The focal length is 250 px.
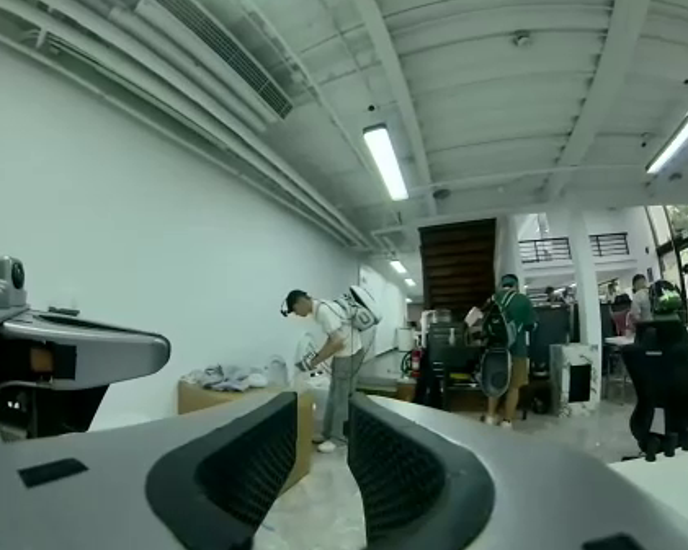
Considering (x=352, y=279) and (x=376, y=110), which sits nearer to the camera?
(x=376, y=110)

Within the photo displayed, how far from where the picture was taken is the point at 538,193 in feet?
9.86

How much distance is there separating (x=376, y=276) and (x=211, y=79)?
4832 mm

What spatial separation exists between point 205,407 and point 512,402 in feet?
8.94

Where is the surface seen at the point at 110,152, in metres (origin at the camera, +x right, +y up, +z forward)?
(-1.523, 0.822, 1.127)

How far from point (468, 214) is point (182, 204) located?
3.51 m

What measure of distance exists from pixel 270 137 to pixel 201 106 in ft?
2.70

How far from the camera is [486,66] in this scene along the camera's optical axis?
1378 mm

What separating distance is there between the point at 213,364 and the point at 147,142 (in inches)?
71.51

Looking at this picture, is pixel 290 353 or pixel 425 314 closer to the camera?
pixel 290 353

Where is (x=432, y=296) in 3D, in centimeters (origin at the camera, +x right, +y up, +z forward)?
(176.5, -42.2, 483.8)

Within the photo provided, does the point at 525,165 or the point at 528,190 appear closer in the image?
the point at 525,165

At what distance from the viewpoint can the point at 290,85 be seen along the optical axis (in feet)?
5.31

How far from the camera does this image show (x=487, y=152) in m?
2.35

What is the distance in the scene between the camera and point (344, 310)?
2042 millimetres

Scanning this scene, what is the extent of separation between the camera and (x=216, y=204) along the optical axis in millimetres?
1977

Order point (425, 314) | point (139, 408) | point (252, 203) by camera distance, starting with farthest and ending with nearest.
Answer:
point (425, 314) → point (252, 203) → point (139, 408)

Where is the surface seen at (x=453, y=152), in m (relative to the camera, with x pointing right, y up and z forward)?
(1.186, 1.302, 2.405)

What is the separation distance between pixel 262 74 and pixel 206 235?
1.31 m

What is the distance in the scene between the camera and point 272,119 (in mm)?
1720

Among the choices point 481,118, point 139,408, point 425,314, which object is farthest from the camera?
point 425,314

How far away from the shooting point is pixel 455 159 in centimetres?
251.3

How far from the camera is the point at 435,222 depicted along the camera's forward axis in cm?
364.8
